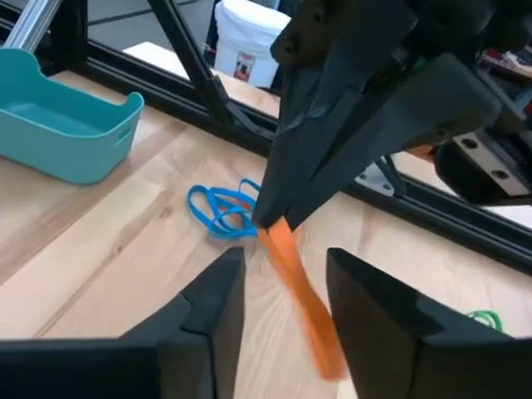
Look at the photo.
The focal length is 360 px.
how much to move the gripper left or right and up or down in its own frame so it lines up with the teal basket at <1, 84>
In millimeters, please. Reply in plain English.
The sideways and vertical offset from the gripper's axis to the teal basket at <1, 84> is 254 millimeters to the left and 40 millimeters up.
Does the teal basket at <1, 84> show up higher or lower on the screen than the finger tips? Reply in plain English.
In the image, the teal basket at <1, 84> appears higher than the finger tips.
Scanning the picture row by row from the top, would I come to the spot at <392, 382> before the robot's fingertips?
No.
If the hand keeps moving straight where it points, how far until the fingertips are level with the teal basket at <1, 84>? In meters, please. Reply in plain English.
Projected onto the approach axis, the distance from the fingertips to the teal basket at <1, 84> comes to 0.269 meters.
